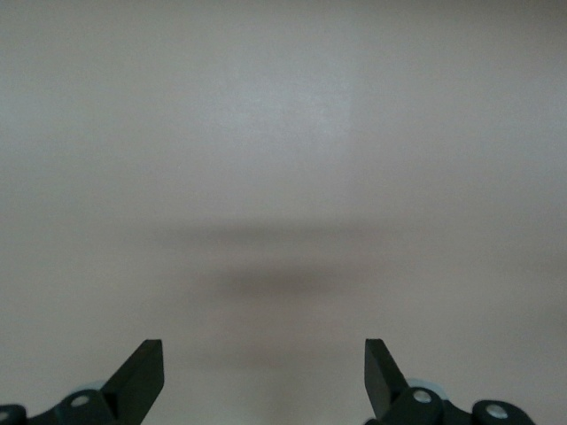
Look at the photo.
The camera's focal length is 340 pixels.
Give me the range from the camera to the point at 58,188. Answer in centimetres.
~55.7 cm
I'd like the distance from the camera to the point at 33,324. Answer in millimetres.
~591 mm
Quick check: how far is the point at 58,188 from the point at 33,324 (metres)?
~0.246 m
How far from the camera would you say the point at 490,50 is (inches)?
~21.1 in
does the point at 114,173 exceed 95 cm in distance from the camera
No
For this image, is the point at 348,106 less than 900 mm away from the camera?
Yes
